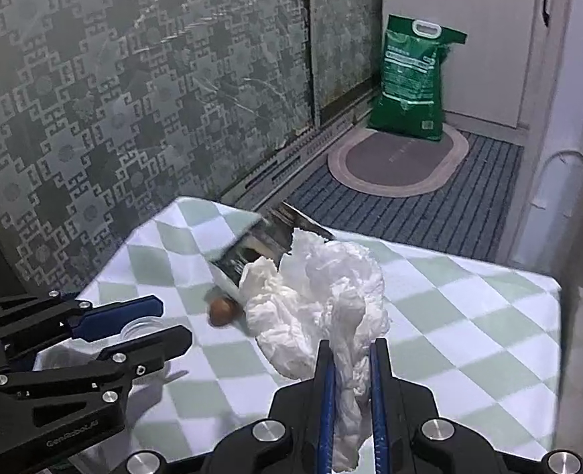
Verify: the green sack at 415,77 has smaller depth from the camera than the crumpled white tissue at 320,308. Yes or no?
no
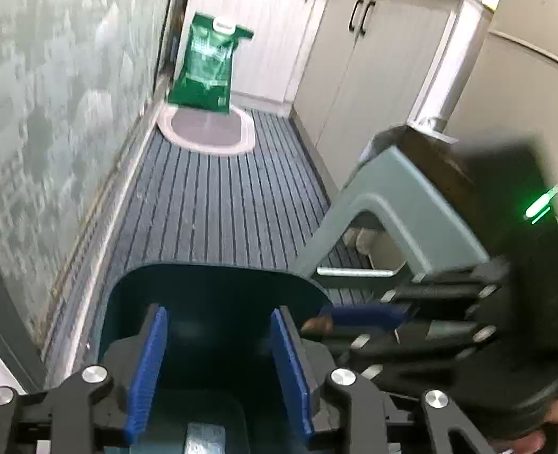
Verify: the green bag at 207,62 has smaller depth from the camera than the grey-green plastic stool at 397,198. Yes or no?
no
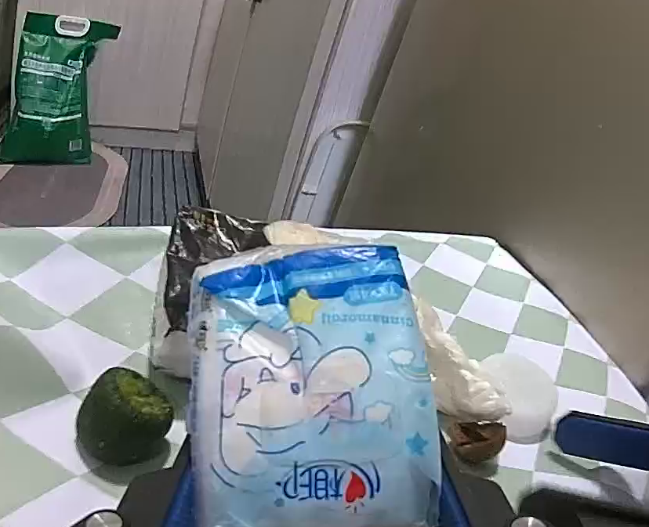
Verify: the green-and-white checked cloth at 20,357 has smaller depth from the camera than the tall beige refrigerator at 592,105. Yes or no?
yes
